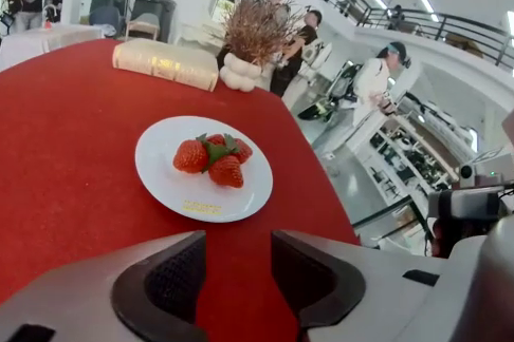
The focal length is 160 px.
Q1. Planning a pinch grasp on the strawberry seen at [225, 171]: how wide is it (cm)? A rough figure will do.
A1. Probably around 3 cm.

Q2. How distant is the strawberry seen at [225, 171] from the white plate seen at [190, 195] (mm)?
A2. 37 mm or so.

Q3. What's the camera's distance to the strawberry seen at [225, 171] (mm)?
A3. Close to 140 mm.

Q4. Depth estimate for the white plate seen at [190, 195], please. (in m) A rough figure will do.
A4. Close to 0.13 m.

